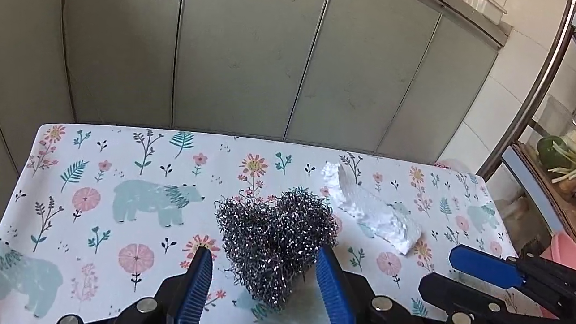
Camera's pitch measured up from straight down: 50°
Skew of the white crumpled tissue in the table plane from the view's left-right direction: 34°
